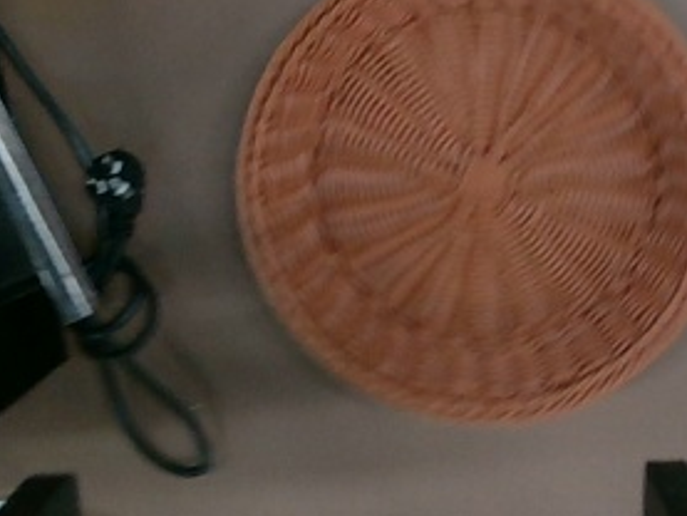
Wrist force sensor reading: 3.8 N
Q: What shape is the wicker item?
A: Round, like a shallow dish
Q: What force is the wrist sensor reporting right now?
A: 3.8 N
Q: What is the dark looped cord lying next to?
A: The cord is next to a silver and black object at the left edge.
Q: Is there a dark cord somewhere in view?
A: Yes, on the left side
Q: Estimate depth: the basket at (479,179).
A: ~60.2 cm
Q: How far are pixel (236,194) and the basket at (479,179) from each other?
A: ~14.9 cm
